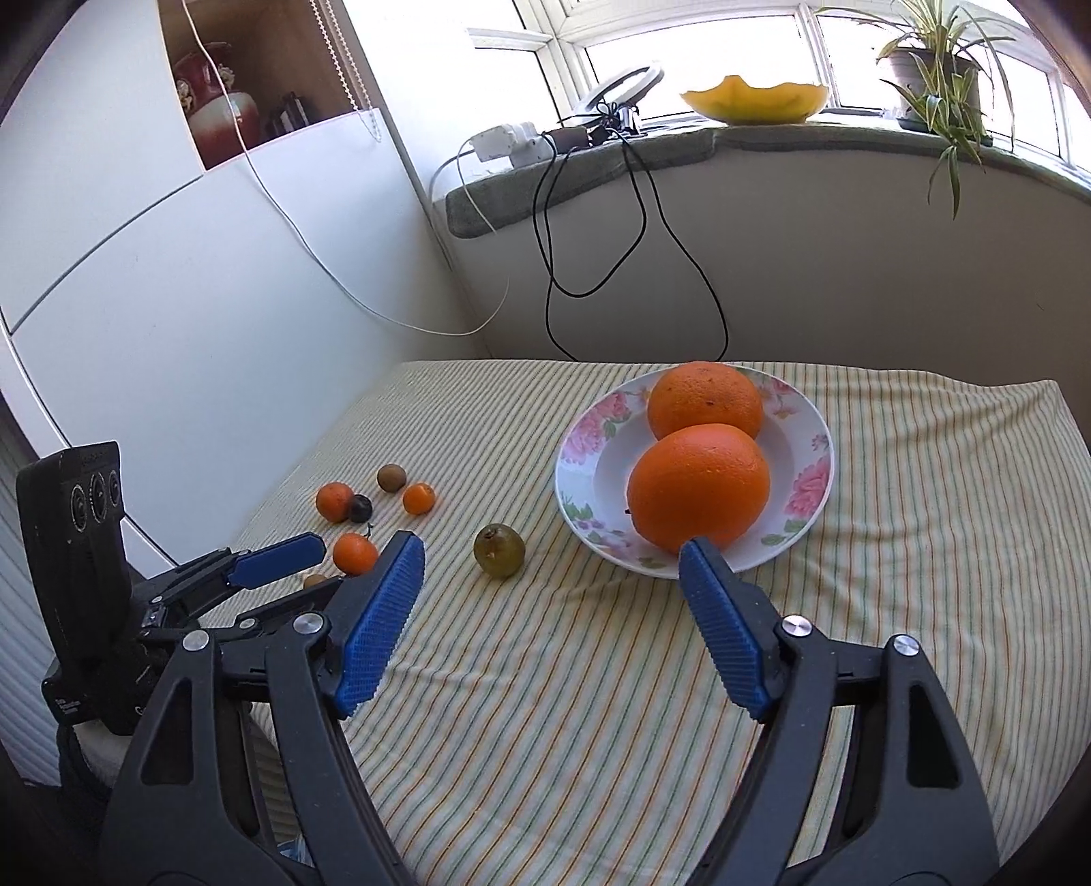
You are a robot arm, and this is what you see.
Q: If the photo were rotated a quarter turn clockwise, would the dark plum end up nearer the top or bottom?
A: Top
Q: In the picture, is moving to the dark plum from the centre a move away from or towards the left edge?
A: Towards
